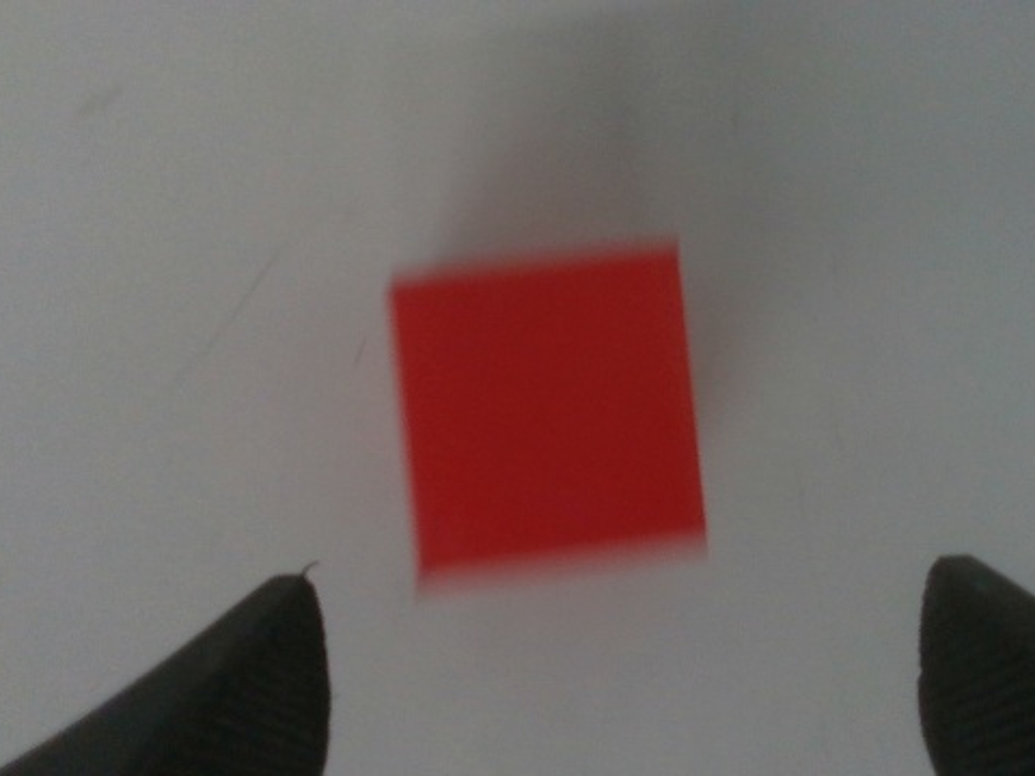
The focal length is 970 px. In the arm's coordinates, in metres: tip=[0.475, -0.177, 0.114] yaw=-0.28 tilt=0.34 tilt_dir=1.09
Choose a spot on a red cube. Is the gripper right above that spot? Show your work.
Red cube: at (544, 410)
Spot straight below the gripper: (604, 549)
Error right in the picture ≈ -0.009 m
Error up in the picture ≈ 0.023 m
Picture right, in the arm's axes = (cos(yaw), sin(yaw)) = (cos(-0.28), sin(-0.28)) = (0.961, -0.276)
Picture up, in the arm's axes = (-sin(yaw), cos(yaw)) = (0.276, 0.961)
Move = error right · picture right + error up · picture up = -0.009 · (0.961, -0.276) + 0.023 · (0.276, 0.961) = (-0.002, 0.025) m
Target = tip + move = (0.475, -0.177) + (-0.002, 0.025) = (0.473, -0.152) m
Length of the move = √((-0.002)² + 0.025²) = 0.025 m
Lined up (within 0.02 m)? 0.025 ≥ 0.02, so no
